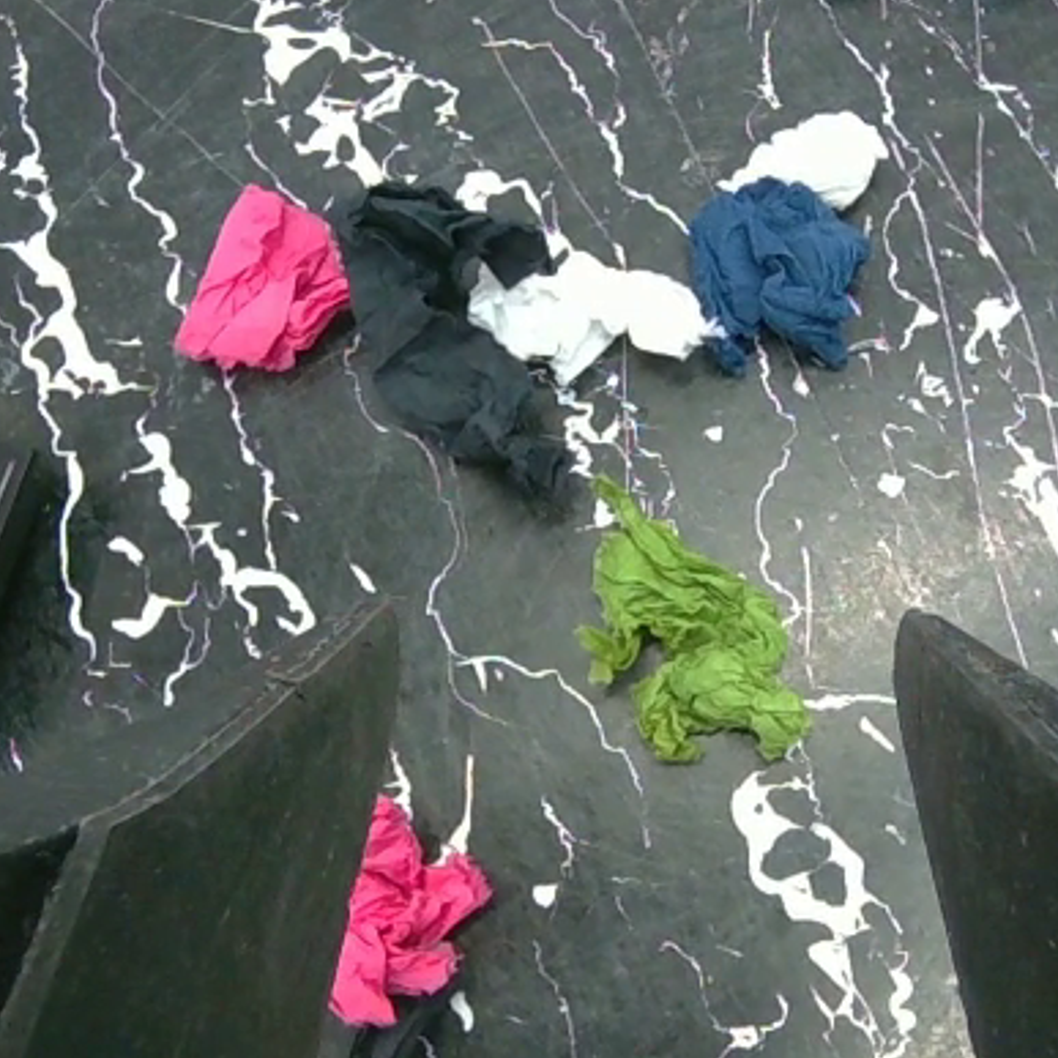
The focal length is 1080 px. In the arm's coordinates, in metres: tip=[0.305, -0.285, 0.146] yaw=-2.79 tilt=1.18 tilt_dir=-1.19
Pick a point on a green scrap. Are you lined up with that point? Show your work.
Green scrap: at (693, 635)
Spot straight below the gripper: (679, 723)
Gap right in the image ≈ 0.003 m
Gap up in the image ≈ 0.022 m
Image right, in the arm's axes = (cos(yaw), sin(yaw)) = (cos(-2.79), sin(-2.79)) = (-0.939, -0.344)
Image up, in the arm's axes = (-sin(yaw), cos(yaw)) = (0.344, -0.939)
Move = gap right · image right + gap up · image up = 0.003 · (-0.939, -0.344) + 0.022 · (0.344, -0.939) = (0.005, -0.022) m
Goal = tip + move = (0.305, -0.285) + (0.005, -0.022) = (0.310, -0.307) m
Length of the move = √(0.005² + (-0.022)²) = 0.023 m
Lined up (within 0.02 m)? 0.023 ≥ 0.02, so no
